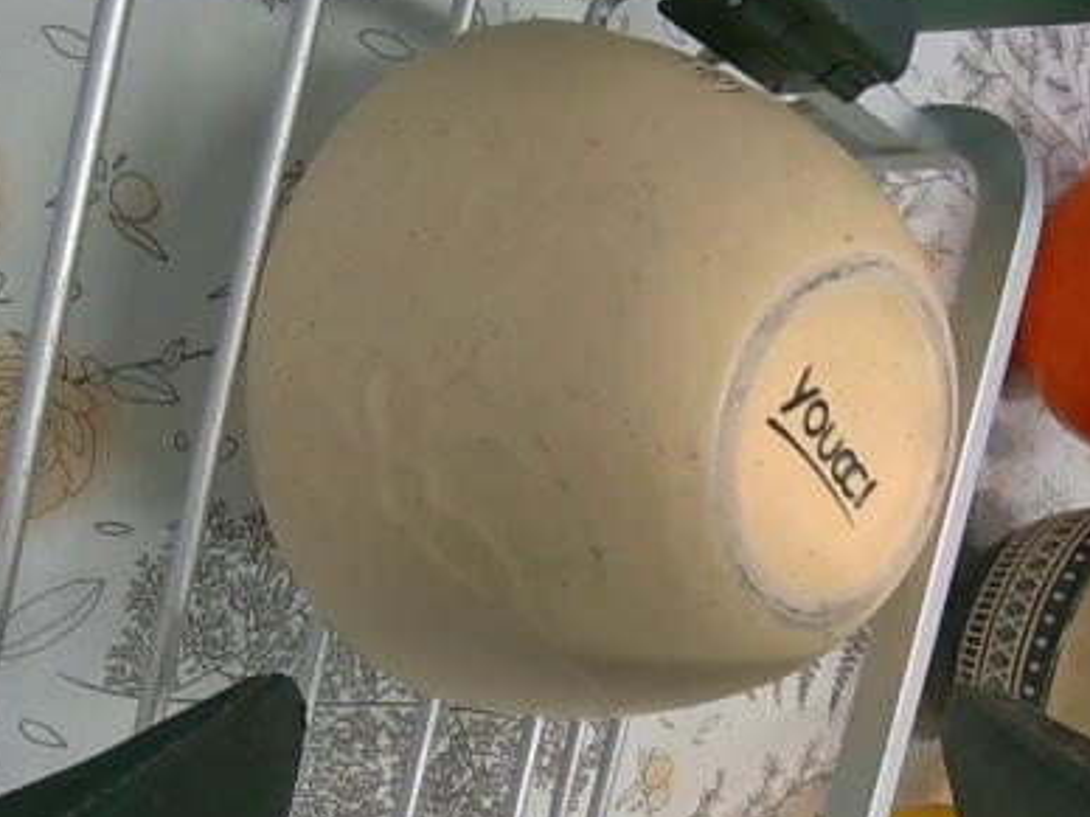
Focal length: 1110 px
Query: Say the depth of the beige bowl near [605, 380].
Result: 12.6 cm.
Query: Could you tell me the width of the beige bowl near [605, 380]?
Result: 9.8 cm.
